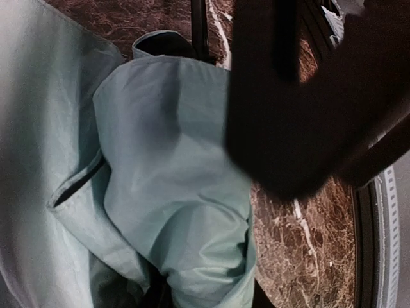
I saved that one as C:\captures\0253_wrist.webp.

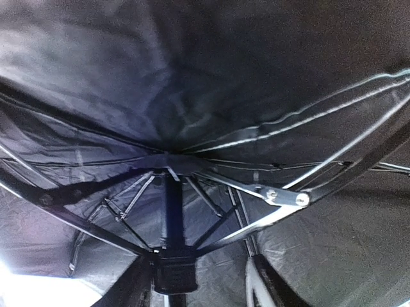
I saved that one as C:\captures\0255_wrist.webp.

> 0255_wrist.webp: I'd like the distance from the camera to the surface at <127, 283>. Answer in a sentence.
The depth is 67 millimeters.
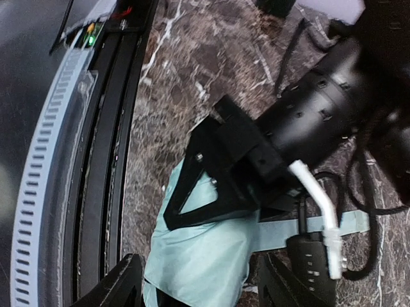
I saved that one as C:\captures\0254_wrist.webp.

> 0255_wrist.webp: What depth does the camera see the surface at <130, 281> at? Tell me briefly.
68 millimeters from the camera.
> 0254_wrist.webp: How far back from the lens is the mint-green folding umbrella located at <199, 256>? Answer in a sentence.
The camera is 131 millimeters from the mint-green folding umbrella located at <199, 256>.
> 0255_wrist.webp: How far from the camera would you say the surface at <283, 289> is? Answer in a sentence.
That's 61 millimeters.
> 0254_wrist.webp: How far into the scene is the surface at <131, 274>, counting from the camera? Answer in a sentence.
Its depth is about 81 millimeters.
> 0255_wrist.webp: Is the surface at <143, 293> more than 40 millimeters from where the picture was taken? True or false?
true
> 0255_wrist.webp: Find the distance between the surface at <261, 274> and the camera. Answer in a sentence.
The surface at <261, 274> sits about 72 millimeters away.
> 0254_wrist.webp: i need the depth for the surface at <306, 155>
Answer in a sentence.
The camera is 126 millimeters from the surface at <306, 155>.
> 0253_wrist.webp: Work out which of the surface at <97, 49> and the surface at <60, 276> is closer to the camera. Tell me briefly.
Closer: the surface at <60, 276>
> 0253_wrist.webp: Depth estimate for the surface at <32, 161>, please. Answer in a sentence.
The depth is 95 millimeters.
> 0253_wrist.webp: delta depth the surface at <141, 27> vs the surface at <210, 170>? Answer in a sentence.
My estimate is 66 millimeters.
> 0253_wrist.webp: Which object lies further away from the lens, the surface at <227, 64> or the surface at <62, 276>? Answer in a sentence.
My answer is the surface at <227, 64>.
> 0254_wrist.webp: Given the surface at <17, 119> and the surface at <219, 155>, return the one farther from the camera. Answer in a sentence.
That would be the surface at <17, 119>.
